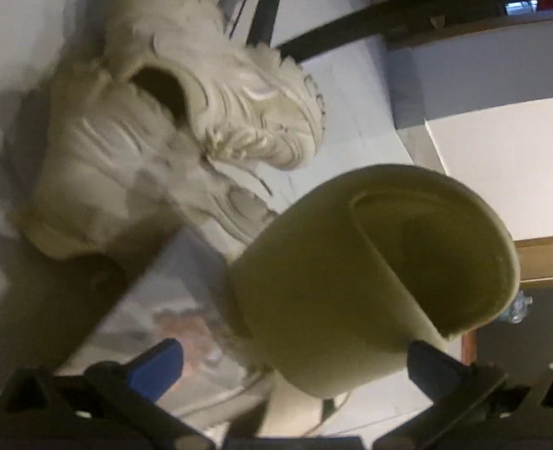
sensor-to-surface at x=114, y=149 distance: 16.0 centimeters
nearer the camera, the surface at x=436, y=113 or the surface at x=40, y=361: the surface at x=40, y=361
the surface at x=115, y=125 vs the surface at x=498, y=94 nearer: the surface at x=115, y=125
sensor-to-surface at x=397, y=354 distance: 13.7 centimeters
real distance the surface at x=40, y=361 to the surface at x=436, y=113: 106.0 centimeters
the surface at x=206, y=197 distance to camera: 22.2 centimeters
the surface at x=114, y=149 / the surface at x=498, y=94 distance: 103.5 centimeters
